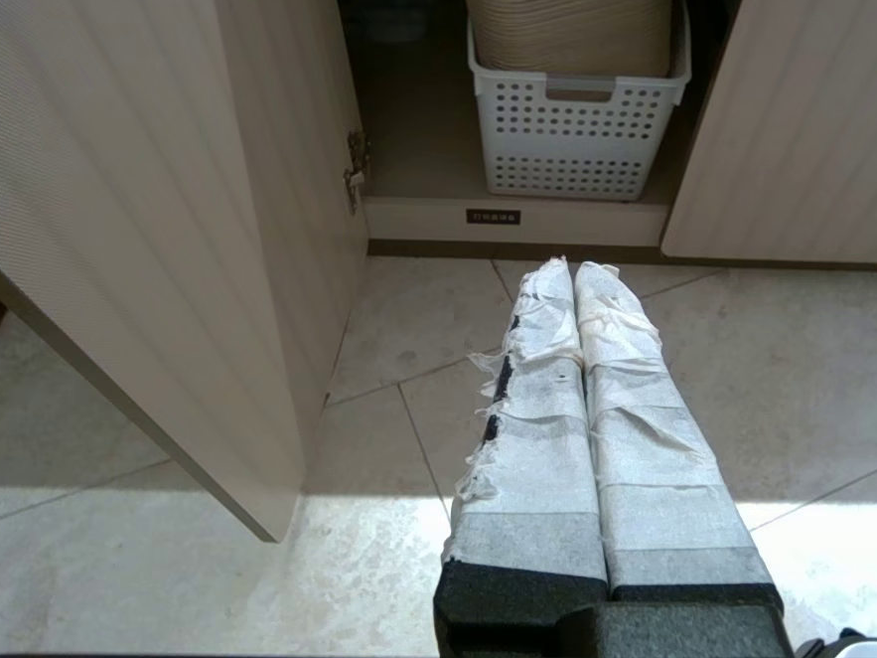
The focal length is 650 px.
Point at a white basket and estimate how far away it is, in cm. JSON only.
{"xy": [568, 149], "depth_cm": 84.3}
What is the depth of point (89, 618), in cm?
66.0
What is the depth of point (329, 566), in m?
0.712
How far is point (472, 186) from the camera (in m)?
0.910
